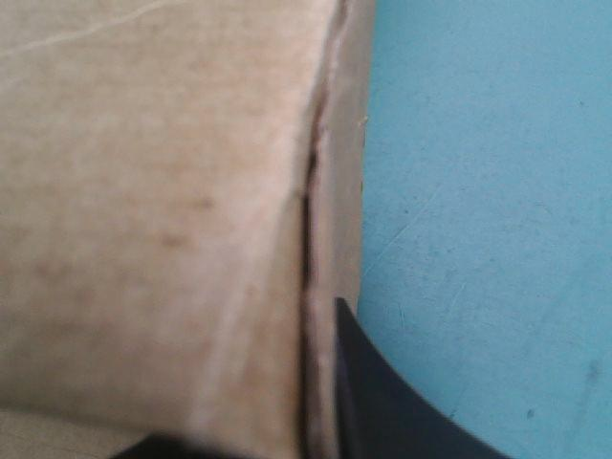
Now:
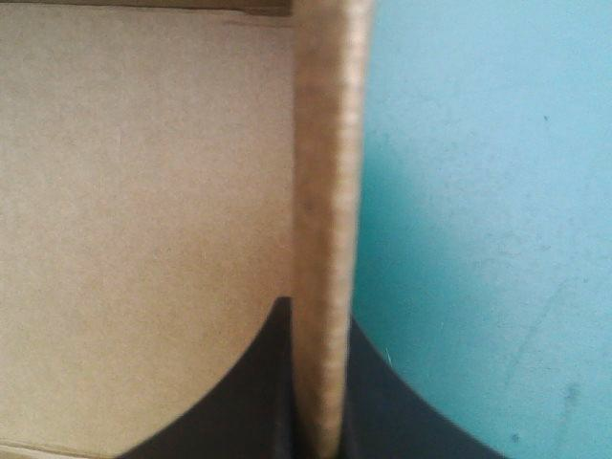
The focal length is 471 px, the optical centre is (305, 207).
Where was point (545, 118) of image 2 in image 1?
[580, 103]
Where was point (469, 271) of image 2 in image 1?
[496, 235]
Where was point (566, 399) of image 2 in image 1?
[586, 377]
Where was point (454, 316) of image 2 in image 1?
[477, 279]
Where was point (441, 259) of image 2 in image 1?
[469, 221]
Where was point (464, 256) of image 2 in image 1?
[492, 221]
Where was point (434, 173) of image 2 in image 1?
[471, 139]
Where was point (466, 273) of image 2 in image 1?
[493, 237]
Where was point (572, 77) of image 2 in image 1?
[606, 72]
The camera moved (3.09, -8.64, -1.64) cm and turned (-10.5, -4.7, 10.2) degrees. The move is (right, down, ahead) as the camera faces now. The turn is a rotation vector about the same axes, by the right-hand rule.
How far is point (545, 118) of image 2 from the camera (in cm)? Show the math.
Match in image 1: (580, 103)
Lens distortion: small
Without the rotation = (580, 103) rotated by (10.5, 4.7, -10.2) degrees = (623, -59)
Disparity in y = -59 − 118 = -177 px
Pixels from centre = -59 − 207 = -266 px
Depth = (focal length × move down − pixels from centre × move ahead) ÷ disparity = (471 × (-8.64) − (-266) × (-1.64)) ÷ (-177) = (-4069.44 − 436.24) ÷ (-177) = -4505.68 ÷ (-177) = 25.5 cm
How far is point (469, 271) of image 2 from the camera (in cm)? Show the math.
Match in image 1: (496, 235)
Lens distortion: small
Without the rotation = (496, 235) rotated by (10.5, 4.7, -10.2) degrees = (540, 108)
Disparity in y = 108 − 271 = -163 px
Pixels from centre = 108 − 207 = -99 px
Depth = (focal length × move down − pixels from centre × move ahead) ÷ disparity = (471 × (-8.64) − (-99) × (-1.64)) ÷ (-163) = (-4069.44 − 162.36) ÷ (-163) = -4231.8 ÷ (-163) = 26.0 cm
